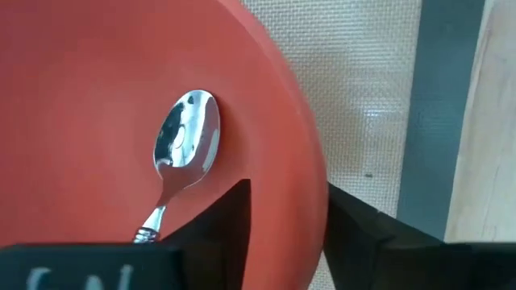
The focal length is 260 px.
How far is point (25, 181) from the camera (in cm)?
13.9
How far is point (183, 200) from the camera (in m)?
0.146
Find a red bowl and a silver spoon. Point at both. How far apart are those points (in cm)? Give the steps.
Red bowl: at (96, 96), depth ≈ 13.9 cm
Silver spoon: at (187, 138), depth ≈ 12.7 cm
Gap in the image plane ≈ 5.8 cm
Depth gap = 13.9 − 12.7 = 1.2 cm
Total distance = √(gap in the image plane² + depth gap²) = √(5.8² + 1.2²) = 5.9 cm
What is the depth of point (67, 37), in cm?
12.6
